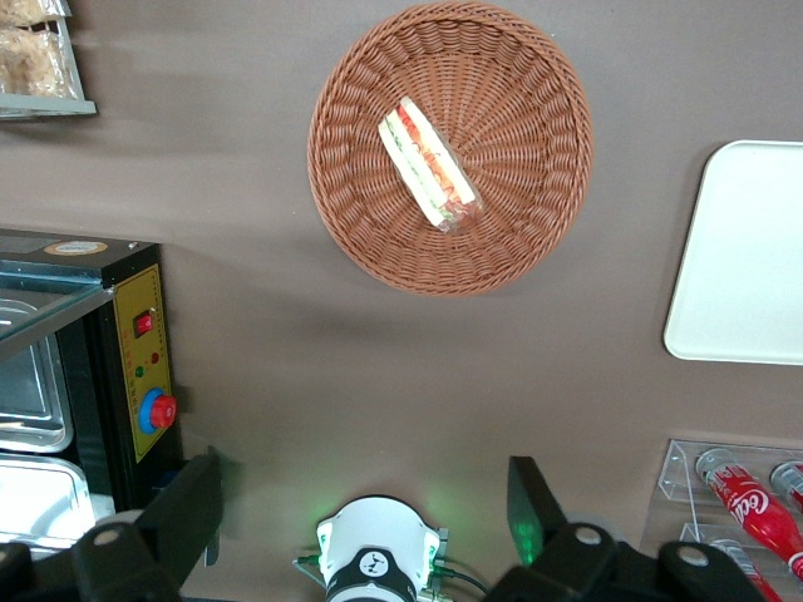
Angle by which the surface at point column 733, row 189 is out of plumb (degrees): 89
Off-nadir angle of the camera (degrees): 20
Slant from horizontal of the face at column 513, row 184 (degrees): 1
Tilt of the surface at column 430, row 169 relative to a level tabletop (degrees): 42
